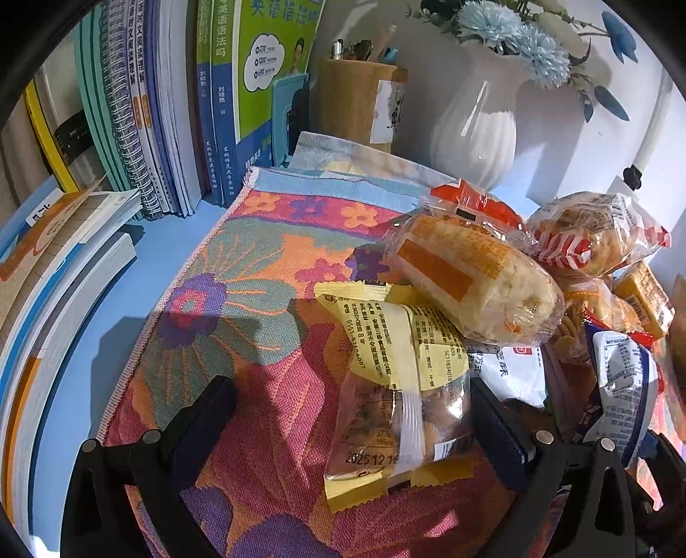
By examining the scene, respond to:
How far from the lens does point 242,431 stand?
0.091 m

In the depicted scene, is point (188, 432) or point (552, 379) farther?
point (552, 379)

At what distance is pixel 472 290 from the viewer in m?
0.081

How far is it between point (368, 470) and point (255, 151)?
234mm

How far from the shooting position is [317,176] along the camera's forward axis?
0.676 ft

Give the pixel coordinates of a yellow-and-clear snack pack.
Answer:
(399, 386)

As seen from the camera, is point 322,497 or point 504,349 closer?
point 322,497

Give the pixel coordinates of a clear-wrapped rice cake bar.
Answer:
[476, 279]

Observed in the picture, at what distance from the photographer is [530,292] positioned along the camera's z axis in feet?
0.242

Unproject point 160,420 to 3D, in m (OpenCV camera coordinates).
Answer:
(-0.079, 0.052, 0.086)

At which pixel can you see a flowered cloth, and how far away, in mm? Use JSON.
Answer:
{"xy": [257, 275], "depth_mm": 139}

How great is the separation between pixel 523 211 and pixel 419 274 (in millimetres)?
255

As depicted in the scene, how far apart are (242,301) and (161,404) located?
0.216ft

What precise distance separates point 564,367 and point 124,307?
11.35 inches

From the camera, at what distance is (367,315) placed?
0.091 meters

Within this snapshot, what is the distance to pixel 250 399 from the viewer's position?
0.100 m

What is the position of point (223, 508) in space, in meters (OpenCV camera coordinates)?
(-0.046, 0.079, 0.069)

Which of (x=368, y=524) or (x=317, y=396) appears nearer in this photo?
(x=368, y=524)

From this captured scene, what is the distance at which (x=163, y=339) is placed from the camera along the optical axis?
0.354 ft

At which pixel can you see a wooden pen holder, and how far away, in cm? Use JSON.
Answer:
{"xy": [360, 99], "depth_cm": 18.6}

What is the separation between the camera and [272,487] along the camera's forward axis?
0.258ft
